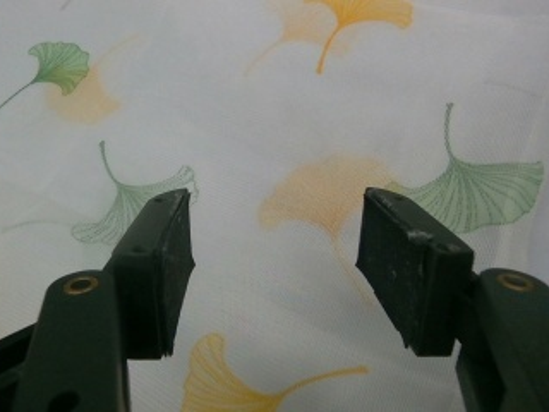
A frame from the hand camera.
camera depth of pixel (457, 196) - 141mm
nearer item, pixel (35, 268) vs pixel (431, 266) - pixel (431, 266)
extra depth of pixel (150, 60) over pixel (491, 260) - 66mm
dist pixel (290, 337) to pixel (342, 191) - 59mm
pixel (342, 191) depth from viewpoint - 149mm
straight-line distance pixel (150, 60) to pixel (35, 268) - 118mm
